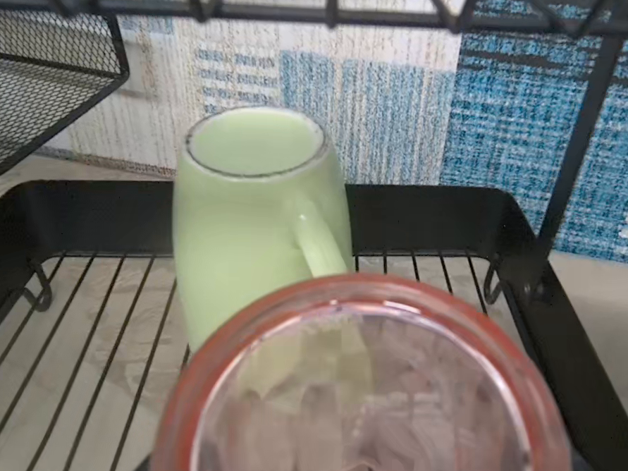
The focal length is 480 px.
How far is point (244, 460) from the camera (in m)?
0.080
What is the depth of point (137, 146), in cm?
41.8
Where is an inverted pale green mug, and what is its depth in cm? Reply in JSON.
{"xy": [244, 233], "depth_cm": 19.1}
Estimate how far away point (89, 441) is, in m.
0.225
